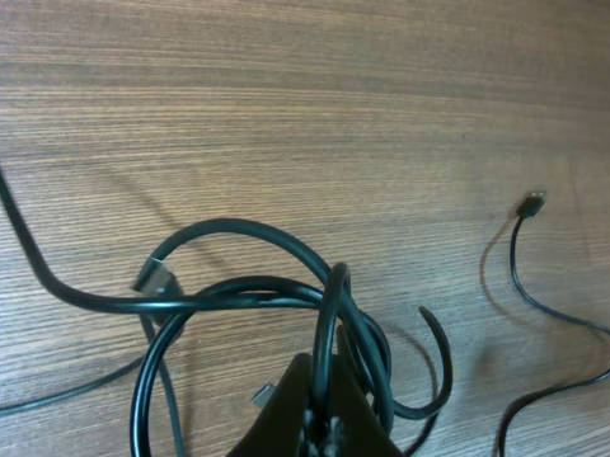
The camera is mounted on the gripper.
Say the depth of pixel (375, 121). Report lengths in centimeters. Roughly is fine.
29 centimeters
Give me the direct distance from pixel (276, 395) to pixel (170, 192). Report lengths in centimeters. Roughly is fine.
19 centimeters
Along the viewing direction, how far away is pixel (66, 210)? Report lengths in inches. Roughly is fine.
9 inches
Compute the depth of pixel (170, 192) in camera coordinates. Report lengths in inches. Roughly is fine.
10 inches
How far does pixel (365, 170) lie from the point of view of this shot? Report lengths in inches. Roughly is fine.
11 inches
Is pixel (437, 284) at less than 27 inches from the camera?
yes
